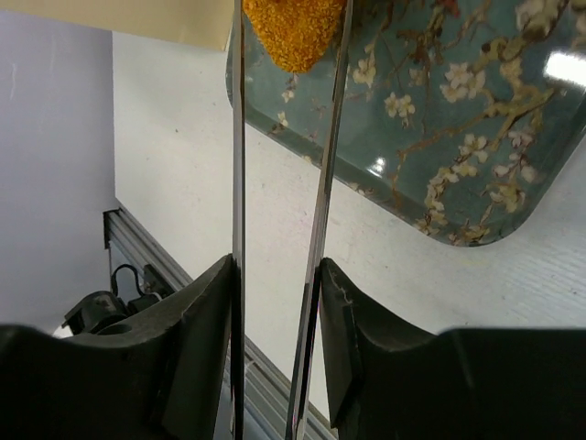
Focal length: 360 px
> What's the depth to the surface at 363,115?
Depth: 278mm.
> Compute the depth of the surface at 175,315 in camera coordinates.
Maybe 86mm.
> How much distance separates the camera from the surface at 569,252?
It's roughly 202mm from the lens.
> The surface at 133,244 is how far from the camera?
Looks like 728mm.
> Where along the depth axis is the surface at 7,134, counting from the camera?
That's 615mm.
